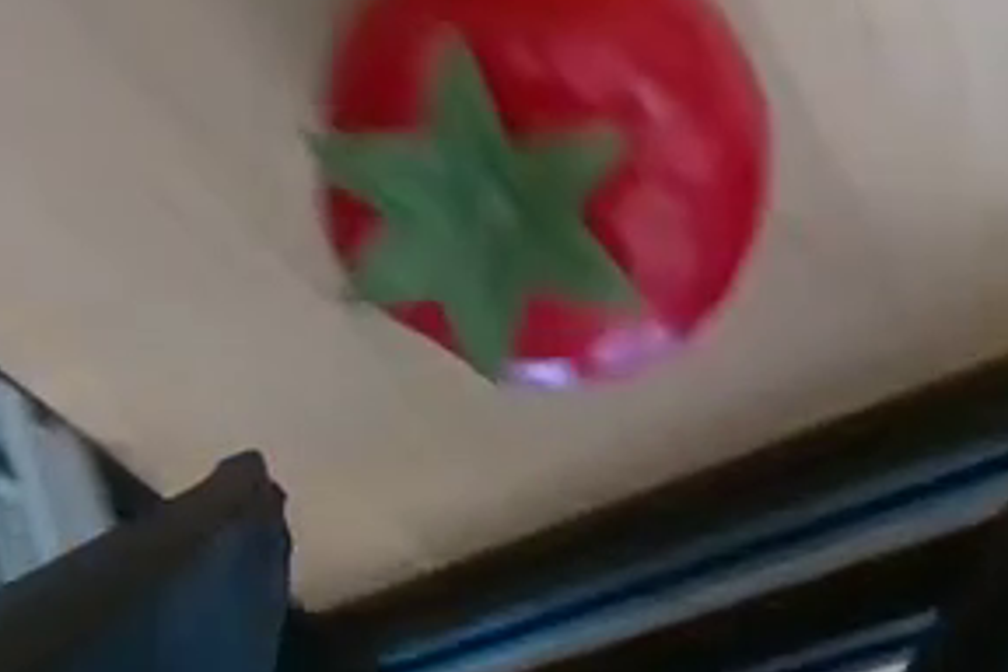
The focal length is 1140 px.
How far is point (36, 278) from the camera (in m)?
0.237
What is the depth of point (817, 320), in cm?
24.0
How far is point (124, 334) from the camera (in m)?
0.246
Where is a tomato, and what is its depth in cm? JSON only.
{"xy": [540, 145], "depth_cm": 14.4}
